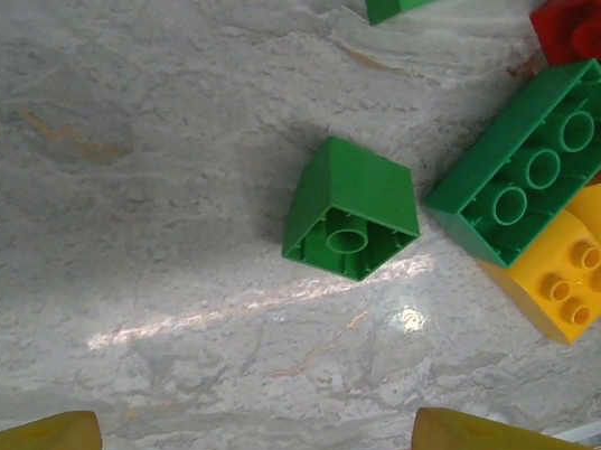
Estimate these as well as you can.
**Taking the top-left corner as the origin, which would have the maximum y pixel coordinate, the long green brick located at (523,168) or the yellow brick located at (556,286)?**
the yellow brick

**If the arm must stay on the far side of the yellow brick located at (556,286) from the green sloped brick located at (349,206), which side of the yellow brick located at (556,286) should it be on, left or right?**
right

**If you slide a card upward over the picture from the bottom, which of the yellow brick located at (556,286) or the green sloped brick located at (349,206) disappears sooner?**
the yellow brick

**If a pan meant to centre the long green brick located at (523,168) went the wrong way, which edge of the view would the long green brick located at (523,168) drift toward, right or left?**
right

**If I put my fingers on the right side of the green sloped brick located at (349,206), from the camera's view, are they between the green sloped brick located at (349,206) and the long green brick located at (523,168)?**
yes

